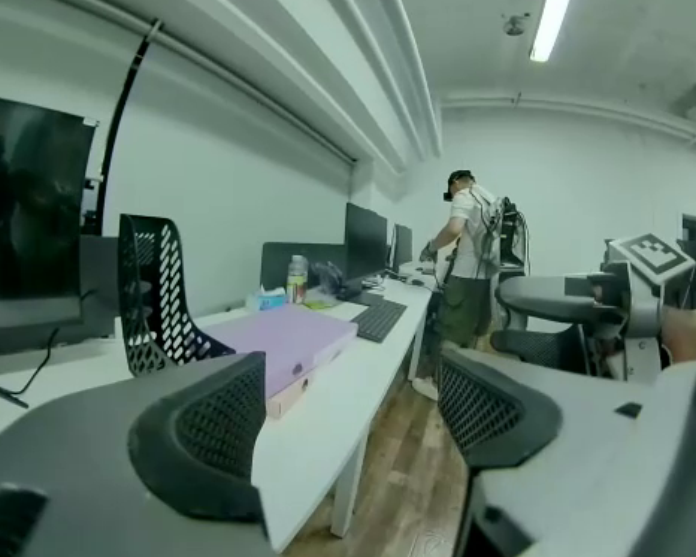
What's the camera's distance to the surface at (311, 378) in m?
0.44
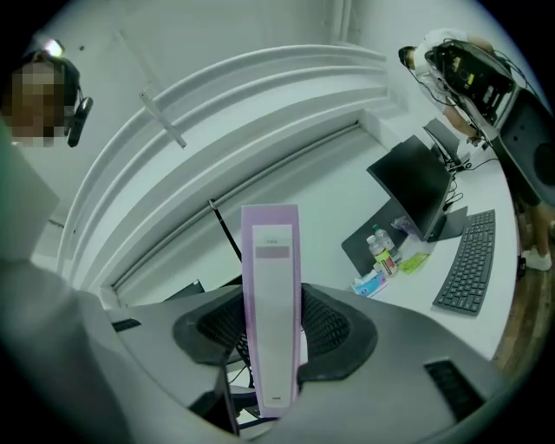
What's the camera's distance to the surface at (276, 148) in m?
0.93
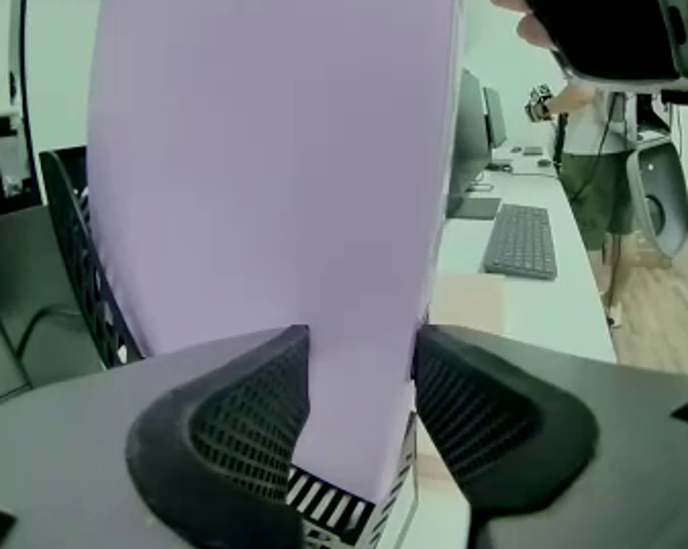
What's the camera's distance to the surface at (372, 372) in m?
0.12
